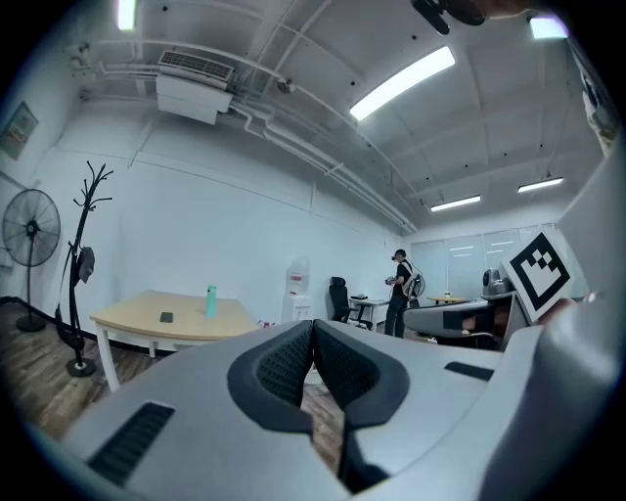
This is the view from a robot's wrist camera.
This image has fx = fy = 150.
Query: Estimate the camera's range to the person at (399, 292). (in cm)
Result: 269.9 cm
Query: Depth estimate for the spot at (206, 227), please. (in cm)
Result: 174.9 cm
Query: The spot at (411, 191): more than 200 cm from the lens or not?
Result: yes
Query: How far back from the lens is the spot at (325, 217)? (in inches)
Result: 120.4 in
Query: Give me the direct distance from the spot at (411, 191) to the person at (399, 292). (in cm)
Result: 363.8 cm
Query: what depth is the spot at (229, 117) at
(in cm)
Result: 190.5 cm
